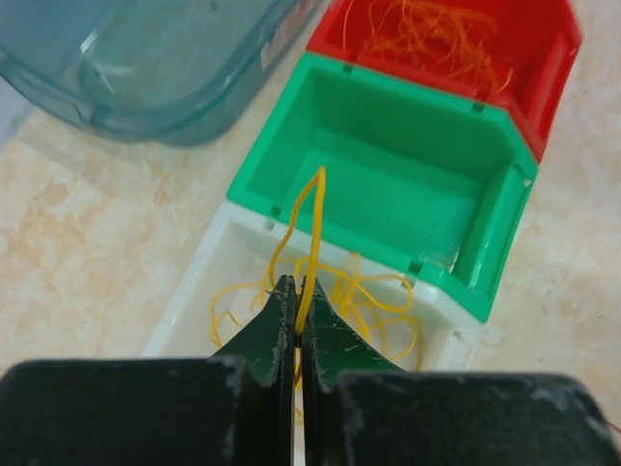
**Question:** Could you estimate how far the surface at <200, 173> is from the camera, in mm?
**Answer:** It's roughly 361 mm from the lens.

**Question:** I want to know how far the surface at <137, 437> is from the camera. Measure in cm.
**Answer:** Somewhere near 3.0 cm.

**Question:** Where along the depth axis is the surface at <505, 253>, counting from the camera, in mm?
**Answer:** Looks like 279 mm.

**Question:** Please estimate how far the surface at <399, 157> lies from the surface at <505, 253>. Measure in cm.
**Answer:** I'd say 11.4 cm.

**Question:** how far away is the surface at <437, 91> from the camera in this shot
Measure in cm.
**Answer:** It's roughly 27.1 cm from the lens.

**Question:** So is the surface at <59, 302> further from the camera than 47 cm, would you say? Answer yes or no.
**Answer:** No

